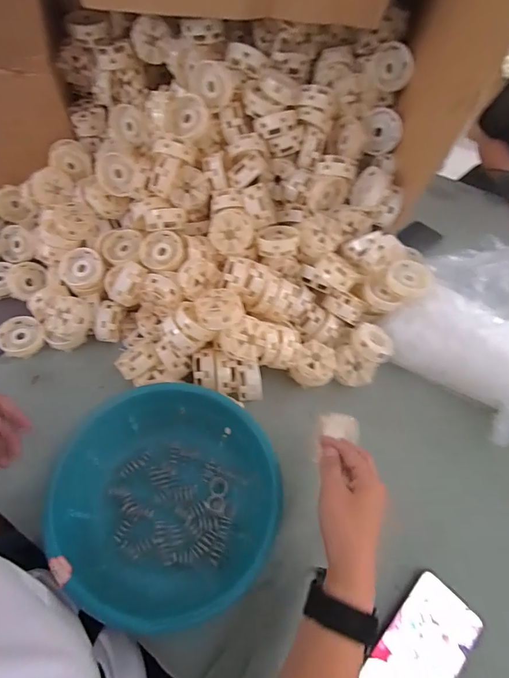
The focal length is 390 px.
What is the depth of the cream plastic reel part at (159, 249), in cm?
61.3
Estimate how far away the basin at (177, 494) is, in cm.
47.5
